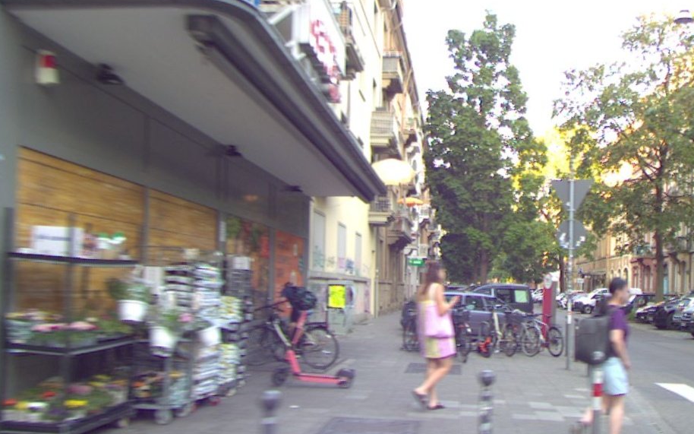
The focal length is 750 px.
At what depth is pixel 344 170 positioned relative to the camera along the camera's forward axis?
13.9m

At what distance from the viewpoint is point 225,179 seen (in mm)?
12233

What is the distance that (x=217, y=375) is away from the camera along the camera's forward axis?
8.56 metres

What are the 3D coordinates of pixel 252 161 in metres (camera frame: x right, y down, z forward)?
(-1.66, -0.93, 13.75)

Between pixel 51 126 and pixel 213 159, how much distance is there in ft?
14.7

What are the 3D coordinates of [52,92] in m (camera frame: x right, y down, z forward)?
(-2.66, -1.07, 7.26)

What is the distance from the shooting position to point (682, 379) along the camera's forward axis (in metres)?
12.4

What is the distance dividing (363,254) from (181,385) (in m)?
22.2

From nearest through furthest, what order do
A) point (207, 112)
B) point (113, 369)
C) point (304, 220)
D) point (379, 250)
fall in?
point (113, 369) < point (207, 112) < point (304, 220) < point (379, 250)

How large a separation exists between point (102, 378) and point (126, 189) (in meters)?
2.31

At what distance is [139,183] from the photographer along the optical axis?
9.09m

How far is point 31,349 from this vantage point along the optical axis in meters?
6.43

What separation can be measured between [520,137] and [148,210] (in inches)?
914

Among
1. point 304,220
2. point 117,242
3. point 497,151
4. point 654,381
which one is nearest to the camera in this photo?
point 117,242

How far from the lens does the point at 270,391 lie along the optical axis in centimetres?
956

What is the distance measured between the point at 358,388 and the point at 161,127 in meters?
4.10

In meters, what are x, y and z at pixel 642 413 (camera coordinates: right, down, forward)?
(3.50, 2.23, 8.50)

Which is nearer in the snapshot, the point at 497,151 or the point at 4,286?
the point at 4,286

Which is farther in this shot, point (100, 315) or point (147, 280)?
point (147, 280)

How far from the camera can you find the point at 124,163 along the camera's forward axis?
858cm

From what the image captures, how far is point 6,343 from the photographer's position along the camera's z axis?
20.2 ft

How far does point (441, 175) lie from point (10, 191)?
25.2 m

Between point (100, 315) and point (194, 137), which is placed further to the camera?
point (194, 137)
